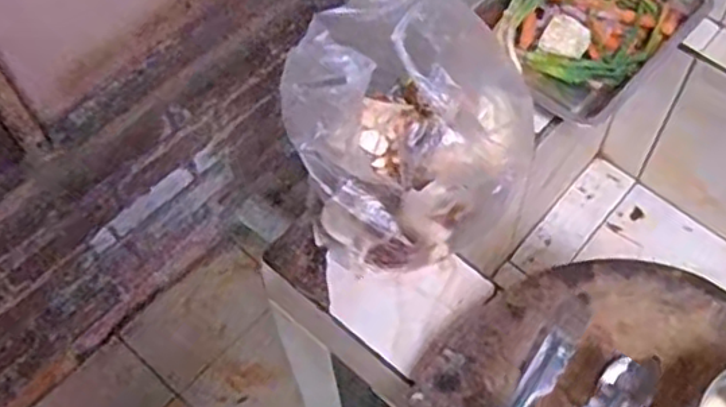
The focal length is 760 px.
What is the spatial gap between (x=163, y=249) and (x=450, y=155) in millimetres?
924

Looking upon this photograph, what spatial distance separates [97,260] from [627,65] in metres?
0.976

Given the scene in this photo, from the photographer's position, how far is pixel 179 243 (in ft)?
5.045

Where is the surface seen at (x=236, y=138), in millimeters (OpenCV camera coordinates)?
(-238, -124, 1468)

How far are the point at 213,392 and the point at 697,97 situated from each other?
3.357 feet

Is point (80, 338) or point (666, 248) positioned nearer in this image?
point (666, 248)

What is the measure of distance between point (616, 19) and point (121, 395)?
1.139 m

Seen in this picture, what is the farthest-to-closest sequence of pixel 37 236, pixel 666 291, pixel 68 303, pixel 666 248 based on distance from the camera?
pixel 68 303, pixel 37 236, pixel 666 248, pixel 666 291

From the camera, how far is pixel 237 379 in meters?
1.520

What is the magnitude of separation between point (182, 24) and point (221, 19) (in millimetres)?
68

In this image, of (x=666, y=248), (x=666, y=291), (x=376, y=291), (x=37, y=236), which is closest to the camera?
(x=666, y=291)

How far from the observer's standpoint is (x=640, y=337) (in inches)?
25.34

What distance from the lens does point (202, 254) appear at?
1.597 metres

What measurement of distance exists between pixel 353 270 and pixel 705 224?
59.1 cm

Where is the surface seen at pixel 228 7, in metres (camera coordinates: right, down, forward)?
(-0.229, -0.335, 1.323)

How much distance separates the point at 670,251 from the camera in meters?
1.061

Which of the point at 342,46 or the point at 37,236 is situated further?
the point at 37,236

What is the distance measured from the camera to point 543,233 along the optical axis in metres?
1.077

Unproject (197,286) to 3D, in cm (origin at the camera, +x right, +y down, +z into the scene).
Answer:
(-33.8, 17.0, 160.3)

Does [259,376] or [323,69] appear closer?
[323,69]

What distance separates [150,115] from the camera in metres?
1.298

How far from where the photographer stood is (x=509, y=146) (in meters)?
0.734

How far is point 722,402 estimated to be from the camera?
0.552m
